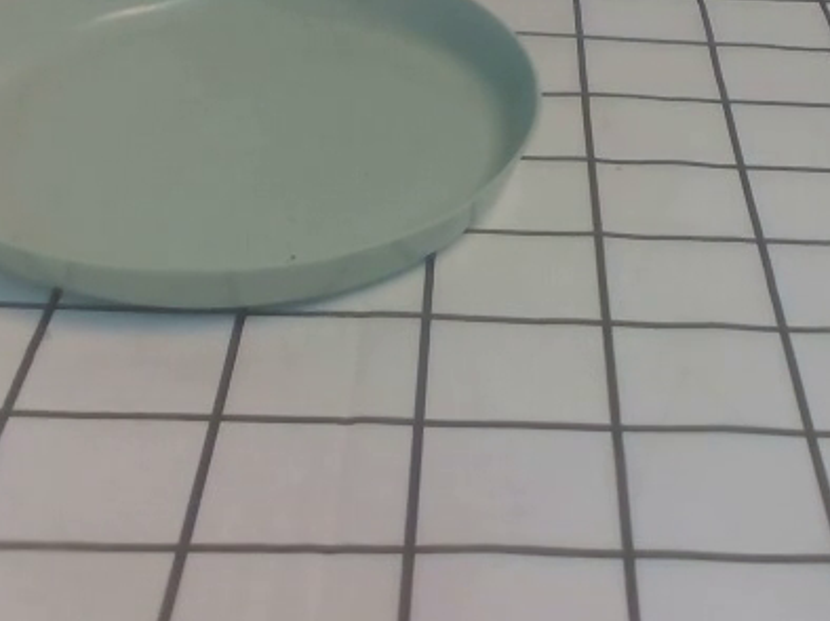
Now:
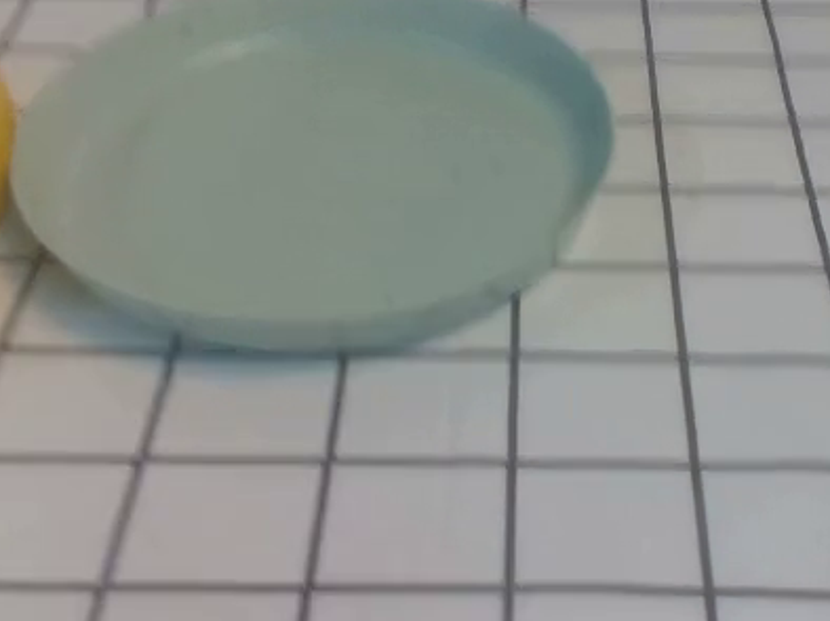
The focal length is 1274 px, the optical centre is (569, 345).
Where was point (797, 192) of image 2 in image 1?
[728, 167]
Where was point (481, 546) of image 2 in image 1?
[380, 506]
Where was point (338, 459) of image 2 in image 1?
[226, 417]
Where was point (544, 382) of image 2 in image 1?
[457, 343]
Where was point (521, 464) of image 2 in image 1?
[428, 424]
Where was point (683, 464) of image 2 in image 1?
[604, 427]
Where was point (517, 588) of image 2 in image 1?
[418, 549]
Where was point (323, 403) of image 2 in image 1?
[215, 360]
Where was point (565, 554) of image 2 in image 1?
[472, 516]
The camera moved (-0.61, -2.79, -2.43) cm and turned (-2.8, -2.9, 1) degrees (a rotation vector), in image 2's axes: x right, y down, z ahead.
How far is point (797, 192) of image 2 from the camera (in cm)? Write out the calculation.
In image 1: (728, 167)
Lens distortion: small
Without the rotation = (728, 167) rotated by (2.8, 2.9, -1) degrees = (792, 98)
Disparity in y = 98 - 192 = -94 px
Pixels from centre = 98 - 345 = -247 px
Depth = (focal length * move down - pixels from centre * move ahead) / disparity = (1274 * (-2.79) - (-247) * (-2.43)) / (-94) = (-3554.46 - 600.21) / (-94) = -4154.67 / (-94) = 44.2 cm
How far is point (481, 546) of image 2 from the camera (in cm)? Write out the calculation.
In image 1: (380, 506)
Lens distortion: small
Without the rotation = (380, 506) rotated by (2.8, 2.9, -1) degrees = (449, 445)
Disparity in y = 445 - 546 = -101 px
Pixels from centre = 445 - 345 = 100 px
Depth = (focal length * move down - pixels from centre * move ahead) / disparity = (1274 * (-2.79) - 100 * (-2.43)) / (-101) = (-3554.46 - (-243)) / (-101) = -3311.46 / (-101) = 32.8 cm
